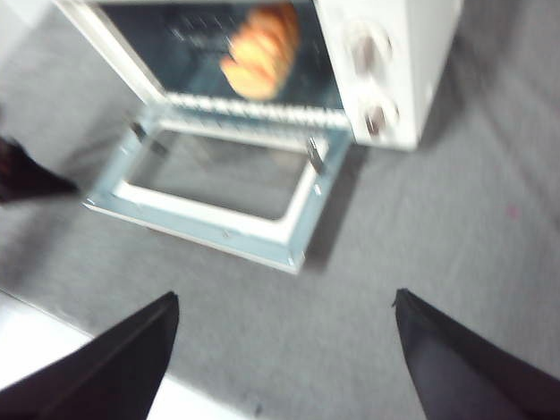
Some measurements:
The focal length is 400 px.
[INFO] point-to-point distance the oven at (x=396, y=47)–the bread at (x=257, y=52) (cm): 15
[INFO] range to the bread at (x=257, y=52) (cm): 39
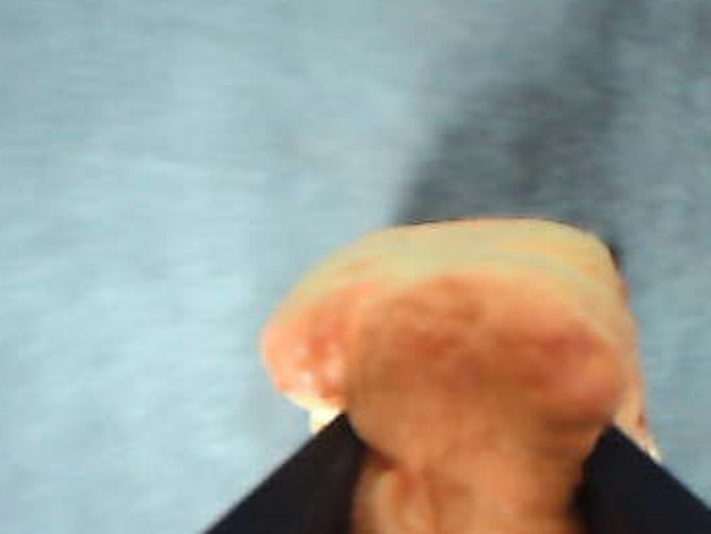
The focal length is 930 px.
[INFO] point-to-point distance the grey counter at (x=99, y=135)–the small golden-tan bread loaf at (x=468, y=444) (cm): 11
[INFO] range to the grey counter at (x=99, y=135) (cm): 18
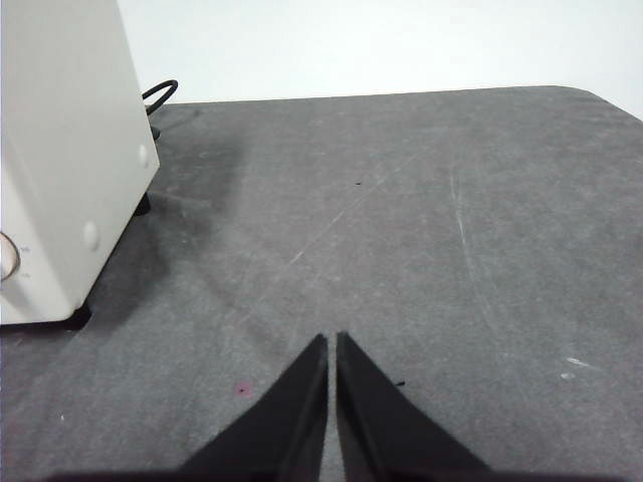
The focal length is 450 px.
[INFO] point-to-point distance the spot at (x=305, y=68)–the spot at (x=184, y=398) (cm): 53
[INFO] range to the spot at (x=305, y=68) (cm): 66
